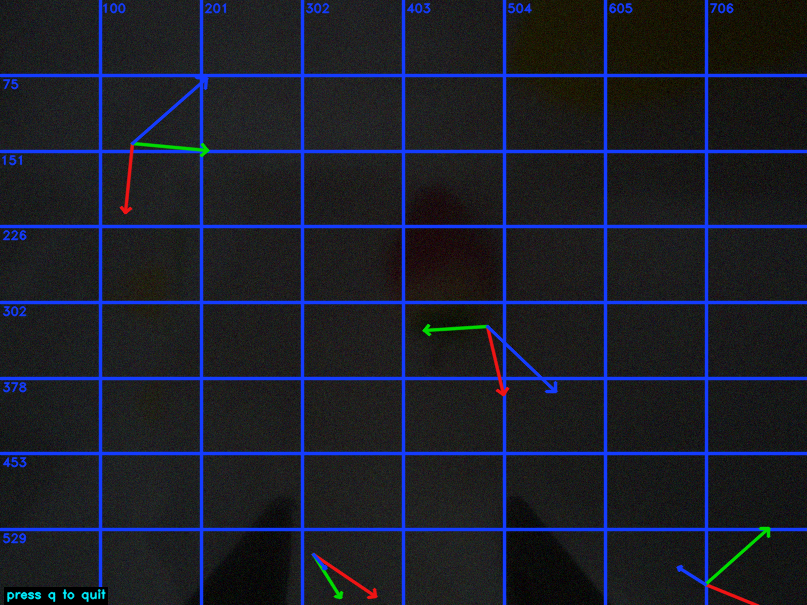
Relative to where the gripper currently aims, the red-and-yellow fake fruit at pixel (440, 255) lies 0.03 metres to the right and 0.04 metres up.
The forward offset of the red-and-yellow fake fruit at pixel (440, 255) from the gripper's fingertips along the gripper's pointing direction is 0.09 metres.
